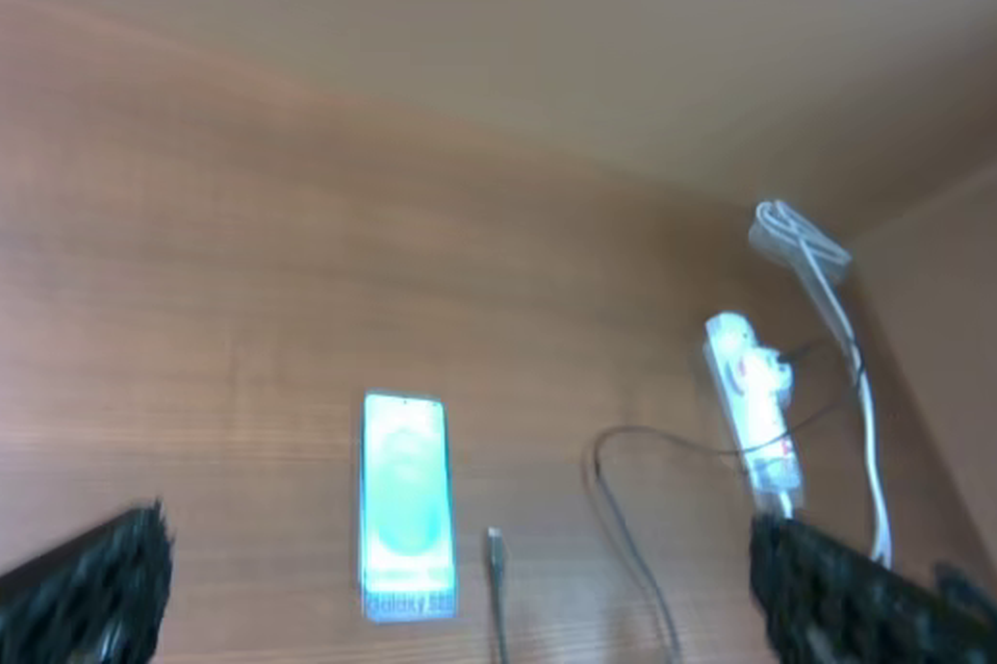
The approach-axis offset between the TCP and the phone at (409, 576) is 0.243 m.
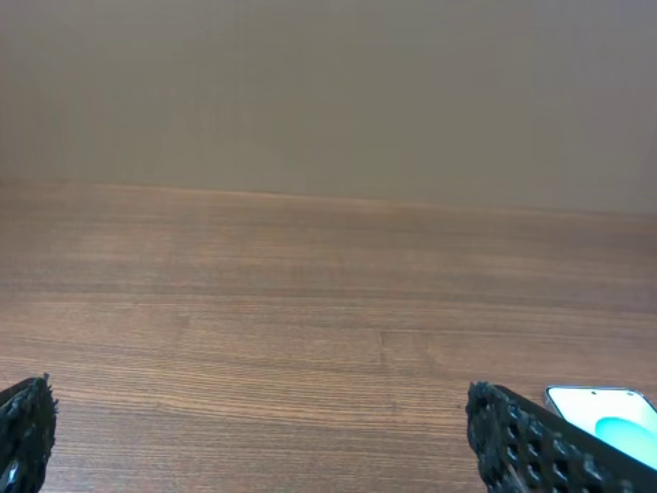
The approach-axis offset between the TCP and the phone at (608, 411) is 0.153 m.
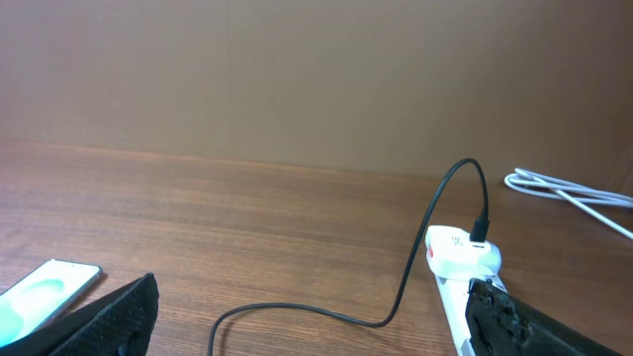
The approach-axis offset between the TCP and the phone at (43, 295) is 0.162 m.
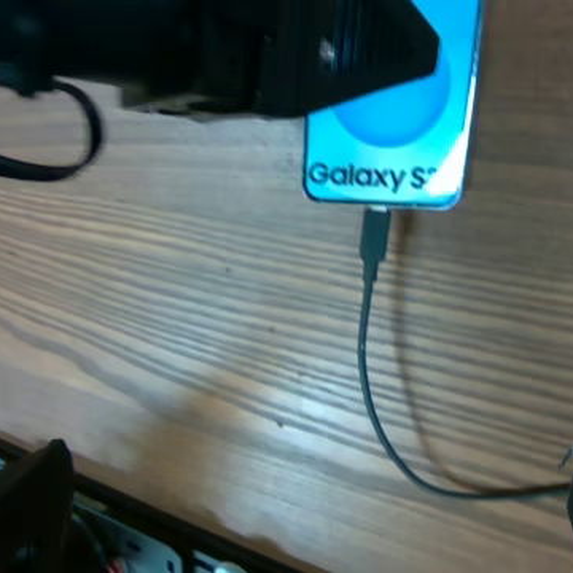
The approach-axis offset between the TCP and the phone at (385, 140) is 0.162 m.
